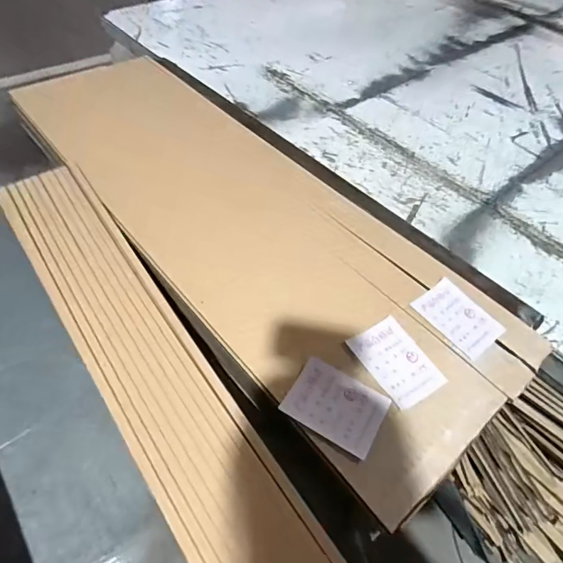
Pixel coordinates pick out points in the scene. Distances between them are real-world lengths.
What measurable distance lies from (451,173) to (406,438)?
2.109ft

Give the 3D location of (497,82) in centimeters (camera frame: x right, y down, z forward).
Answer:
(60.9, -55.8, 112.8)

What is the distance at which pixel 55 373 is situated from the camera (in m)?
0.560

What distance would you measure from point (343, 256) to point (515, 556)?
114.6 cm

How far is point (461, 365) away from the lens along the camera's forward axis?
49.9 centimetres

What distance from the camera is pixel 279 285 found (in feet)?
1.889

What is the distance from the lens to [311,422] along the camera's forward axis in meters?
0.446

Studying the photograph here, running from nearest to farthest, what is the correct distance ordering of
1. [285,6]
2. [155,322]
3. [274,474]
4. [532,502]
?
[274,474] < [155,322] < [532,502] < [285,6]

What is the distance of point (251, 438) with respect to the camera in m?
0.437

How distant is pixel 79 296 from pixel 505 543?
132.8cm

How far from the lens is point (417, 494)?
1.337 feet

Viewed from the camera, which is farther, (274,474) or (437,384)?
(437,384)

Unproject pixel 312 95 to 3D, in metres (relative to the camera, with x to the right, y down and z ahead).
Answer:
(0.083, -0.493, 1.072)

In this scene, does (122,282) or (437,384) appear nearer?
(437,384)

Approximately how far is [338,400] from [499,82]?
1.104 metres

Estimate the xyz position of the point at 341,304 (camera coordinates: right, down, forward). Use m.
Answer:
(0.082, 0.031, 0.556)

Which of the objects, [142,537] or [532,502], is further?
[532,502]

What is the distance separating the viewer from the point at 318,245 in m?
0.620

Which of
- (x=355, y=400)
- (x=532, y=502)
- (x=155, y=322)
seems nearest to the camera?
(x=355, y=400)

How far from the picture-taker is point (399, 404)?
1.511 ft

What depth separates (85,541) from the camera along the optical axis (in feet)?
1.477

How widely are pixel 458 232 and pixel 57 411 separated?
715mm

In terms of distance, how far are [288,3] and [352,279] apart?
4.539 feet
